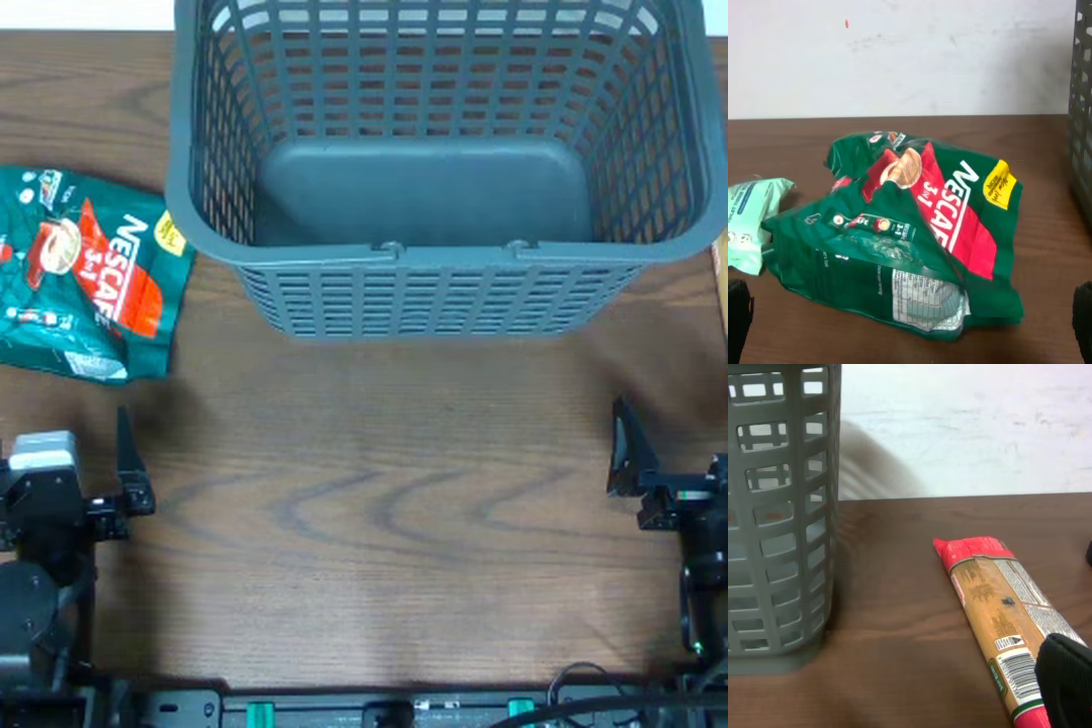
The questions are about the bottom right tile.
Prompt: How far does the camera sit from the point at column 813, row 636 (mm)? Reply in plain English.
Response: The camera sees the point at column 813, row 636 at a depth of 271 mm.

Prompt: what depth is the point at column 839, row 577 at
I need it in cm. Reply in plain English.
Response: The z-distance from the camera to the point at column 839, row 577 is 41.1 cm.

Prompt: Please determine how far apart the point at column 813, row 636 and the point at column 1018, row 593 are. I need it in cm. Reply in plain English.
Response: Going straight from the point at column 813, row 636 to the point at column 1018, row 593 covers 20.6 cm.

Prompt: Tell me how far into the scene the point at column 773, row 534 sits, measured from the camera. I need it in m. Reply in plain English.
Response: In camera coordinates, the point at column 773, row 534 has a depth of 0.191 m.

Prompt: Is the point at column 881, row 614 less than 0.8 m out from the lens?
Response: yep

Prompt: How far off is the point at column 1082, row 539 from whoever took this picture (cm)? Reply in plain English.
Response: The point at column 1082, row 539 appears at a camera distance of 51.8 cm.

